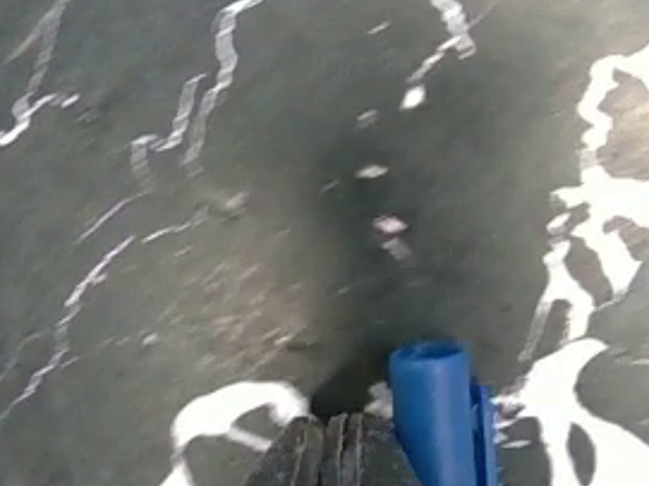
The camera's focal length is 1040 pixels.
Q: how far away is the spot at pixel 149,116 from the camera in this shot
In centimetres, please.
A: Maybe 14.9 centimetres.
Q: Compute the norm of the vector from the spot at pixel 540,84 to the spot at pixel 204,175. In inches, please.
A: I get 1.9 inches.
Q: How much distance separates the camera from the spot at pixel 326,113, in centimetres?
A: 14.5 centimetres or so.
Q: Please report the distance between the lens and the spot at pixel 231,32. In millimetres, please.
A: I'd say 145 millimetres.
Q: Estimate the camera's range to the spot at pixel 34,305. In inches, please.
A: Maybe 6.1 inches.
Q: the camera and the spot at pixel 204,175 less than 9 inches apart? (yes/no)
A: Yes
